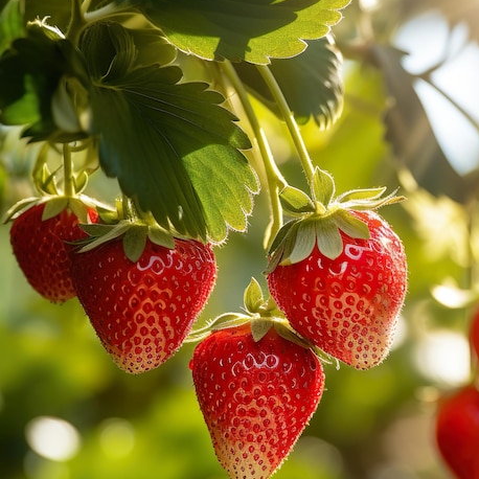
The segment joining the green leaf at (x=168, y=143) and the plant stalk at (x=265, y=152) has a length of 1.1 inches.
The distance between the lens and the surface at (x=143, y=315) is 12.8 inches.
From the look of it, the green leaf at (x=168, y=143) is 11.7 inches from the camera.
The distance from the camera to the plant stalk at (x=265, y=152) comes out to 12.4 inches.
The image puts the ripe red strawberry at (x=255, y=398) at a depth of 13.2 inches.
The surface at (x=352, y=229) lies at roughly 12.7 inches from the camera.
